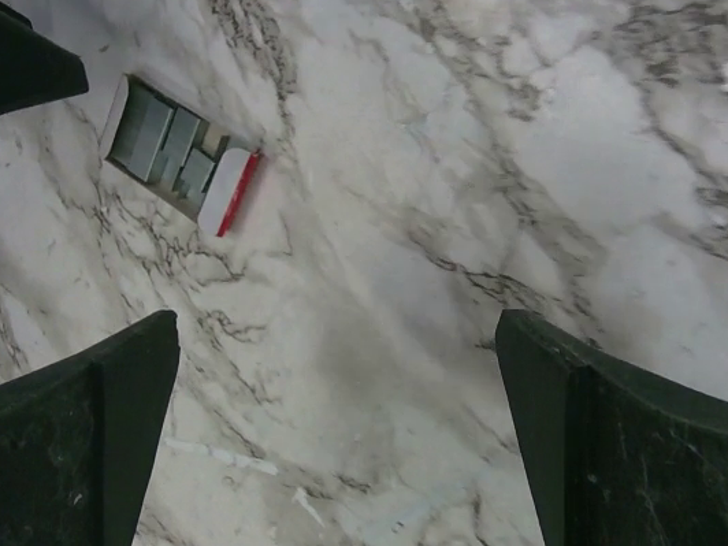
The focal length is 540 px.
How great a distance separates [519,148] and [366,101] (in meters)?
0.057

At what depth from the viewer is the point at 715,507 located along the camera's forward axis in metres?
0.063

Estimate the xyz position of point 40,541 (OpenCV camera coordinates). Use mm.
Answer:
(-50, 42, 84)

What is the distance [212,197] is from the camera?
0.215m

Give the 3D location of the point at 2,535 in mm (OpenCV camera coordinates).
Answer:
(-50, 36, 75)

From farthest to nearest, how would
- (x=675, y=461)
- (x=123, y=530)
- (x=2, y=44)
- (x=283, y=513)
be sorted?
(x=283, y=513)
(x=2, y=44)
(x=123, y=530)
(x=675, y=461)

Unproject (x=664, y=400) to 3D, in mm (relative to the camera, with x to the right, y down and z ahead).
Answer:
(46, 19, 83)

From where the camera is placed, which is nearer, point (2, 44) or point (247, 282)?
point (2, 44)

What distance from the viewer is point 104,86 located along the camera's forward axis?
239mm

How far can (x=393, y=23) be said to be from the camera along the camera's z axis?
0.606 ft

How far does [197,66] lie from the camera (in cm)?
21.8

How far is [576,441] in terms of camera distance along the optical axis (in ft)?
0.326

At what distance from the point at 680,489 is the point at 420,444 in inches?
5.90

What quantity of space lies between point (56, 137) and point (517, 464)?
0.828 feet

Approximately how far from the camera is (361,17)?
188 mm

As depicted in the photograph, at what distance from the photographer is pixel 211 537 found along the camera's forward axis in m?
0.266

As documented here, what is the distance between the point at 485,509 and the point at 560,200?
0.390ft

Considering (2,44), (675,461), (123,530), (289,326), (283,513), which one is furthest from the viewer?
(283,513)

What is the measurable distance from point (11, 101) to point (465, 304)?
0.566ft

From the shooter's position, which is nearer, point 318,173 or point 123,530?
point 123,530

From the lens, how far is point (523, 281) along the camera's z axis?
18.5cm

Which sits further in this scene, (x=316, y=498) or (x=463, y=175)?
(x=316, y=498)

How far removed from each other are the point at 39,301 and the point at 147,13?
0.527ft
